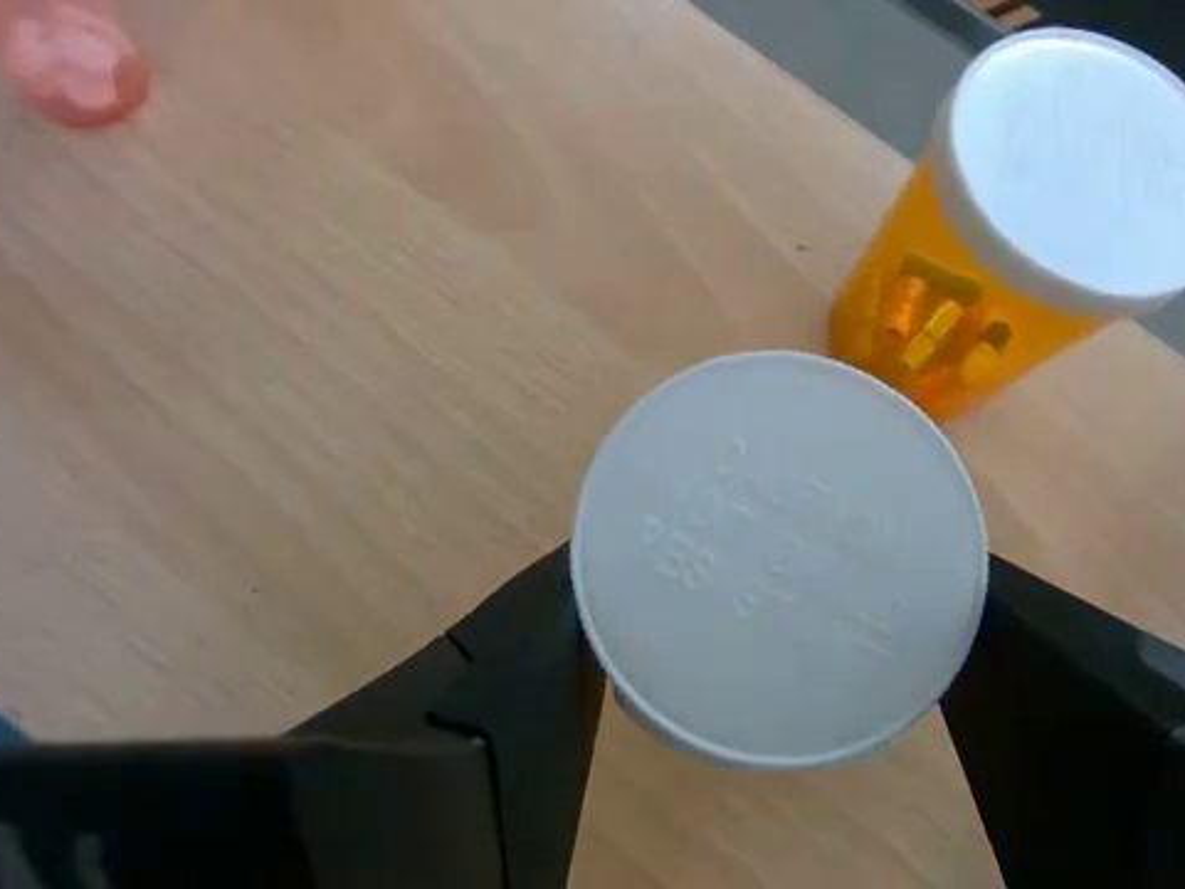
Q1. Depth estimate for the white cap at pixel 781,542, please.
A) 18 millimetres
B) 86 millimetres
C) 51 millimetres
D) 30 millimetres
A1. B

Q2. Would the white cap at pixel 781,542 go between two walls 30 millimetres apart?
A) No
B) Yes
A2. A

